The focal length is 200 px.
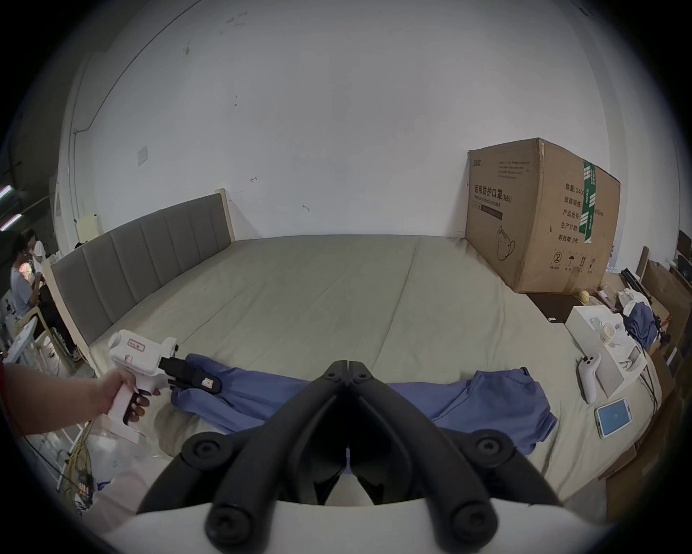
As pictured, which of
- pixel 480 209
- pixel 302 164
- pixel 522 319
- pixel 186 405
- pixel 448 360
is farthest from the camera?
pixel 302 164

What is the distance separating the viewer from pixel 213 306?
57.2cm

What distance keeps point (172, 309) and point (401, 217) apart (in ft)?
3.81

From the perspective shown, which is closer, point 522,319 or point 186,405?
point 186,405

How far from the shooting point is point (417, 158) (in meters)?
0.92

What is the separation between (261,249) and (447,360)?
1.02m

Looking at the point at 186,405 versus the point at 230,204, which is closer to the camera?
the point at 186,405

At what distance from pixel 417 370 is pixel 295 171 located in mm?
1145

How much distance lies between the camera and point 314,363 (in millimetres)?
373

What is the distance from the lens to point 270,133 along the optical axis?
967mm

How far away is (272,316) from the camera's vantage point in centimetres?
51.1

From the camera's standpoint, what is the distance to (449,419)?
229 mm

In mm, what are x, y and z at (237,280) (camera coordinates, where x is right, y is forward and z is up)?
(-418, 726, -10)

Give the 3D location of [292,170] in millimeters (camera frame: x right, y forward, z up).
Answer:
(-307, 1060, 619)

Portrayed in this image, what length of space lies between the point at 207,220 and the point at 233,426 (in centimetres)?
120.6

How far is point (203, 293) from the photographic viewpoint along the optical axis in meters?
0.65

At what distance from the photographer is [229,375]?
0.33m

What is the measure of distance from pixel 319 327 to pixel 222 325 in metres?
0.28

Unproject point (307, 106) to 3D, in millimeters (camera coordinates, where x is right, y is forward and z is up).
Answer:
(-210, 867, 946)

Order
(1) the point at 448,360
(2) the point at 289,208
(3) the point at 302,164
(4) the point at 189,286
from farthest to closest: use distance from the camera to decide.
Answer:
(2) the point at 289,208 > (3) the point at 302,164 > (4) the point at 189,286 > (1) the point at 448,360

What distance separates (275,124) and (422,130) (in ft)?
2.70

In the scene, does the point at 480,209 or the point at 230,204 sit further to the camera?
the point at 230,204

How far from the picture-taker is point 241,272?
2.576 ft
